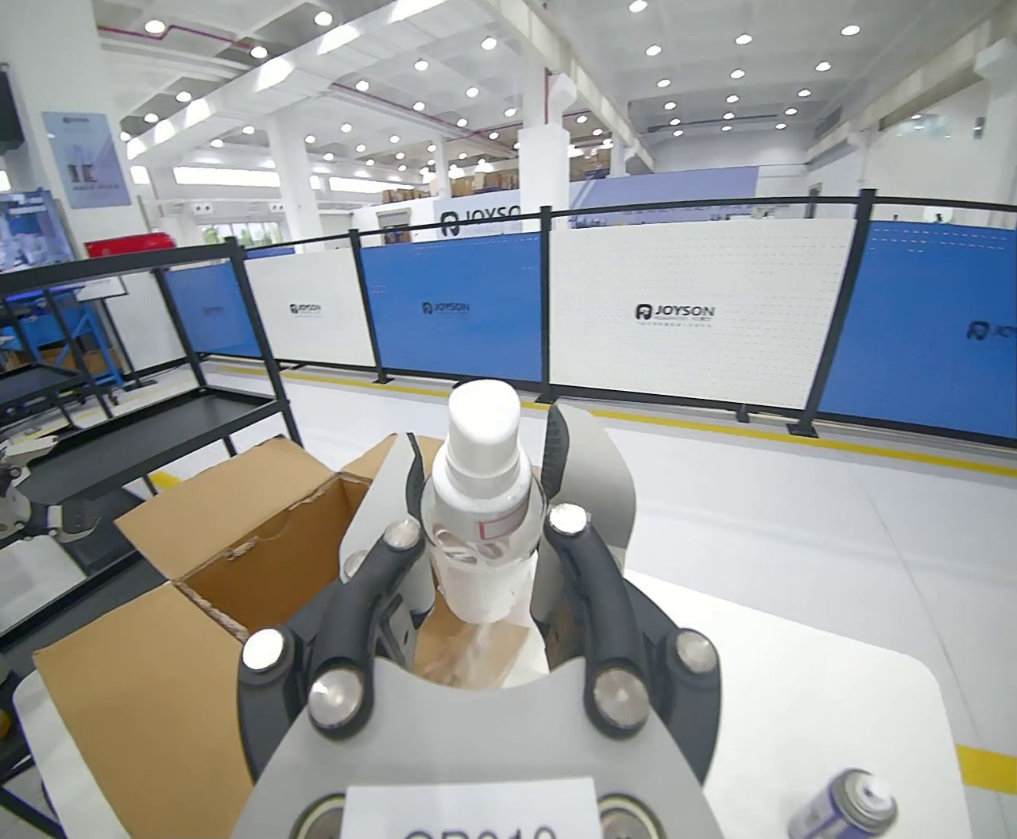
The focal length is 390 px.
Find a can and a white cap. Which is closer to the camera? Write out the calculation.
Can: pixel (856, 805), depth: about 24.2 cm
White cap: pixel (481, 450), depth: about 8.5 cm
Comparison: 8.5 < 24.2
Closer to the camera: white cap
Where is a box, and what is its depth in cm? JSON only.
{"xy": [241, 540], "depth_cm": 42.9}
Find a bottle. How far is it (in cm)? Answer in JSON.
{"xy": [481, 508], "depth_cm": 9.4}
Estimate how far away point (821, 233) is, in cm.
168.9
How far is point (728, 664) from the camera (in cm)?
42.0
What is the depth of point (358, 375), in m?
3.139
